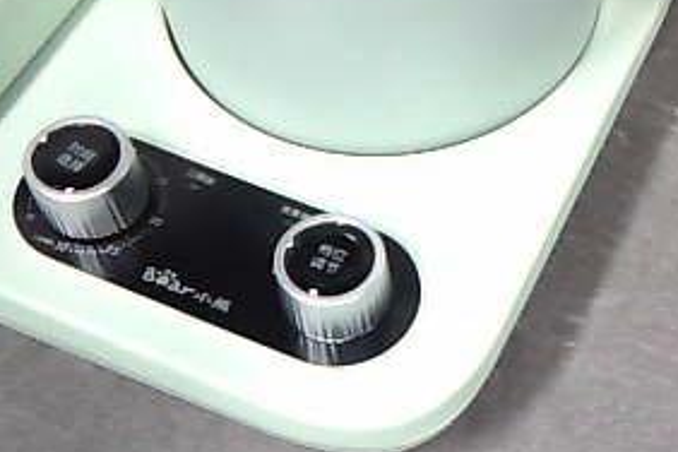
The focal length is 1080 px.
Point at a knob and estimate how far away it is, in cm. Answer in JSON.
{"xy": [87, 176], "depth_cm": 32.4}
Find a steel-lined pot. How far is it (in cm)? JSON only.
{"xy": [397, 39], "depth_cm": 31.1}
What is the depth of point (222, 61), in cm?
33.9
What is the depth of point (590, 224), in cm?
40.7
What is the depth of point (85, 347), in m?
0.336
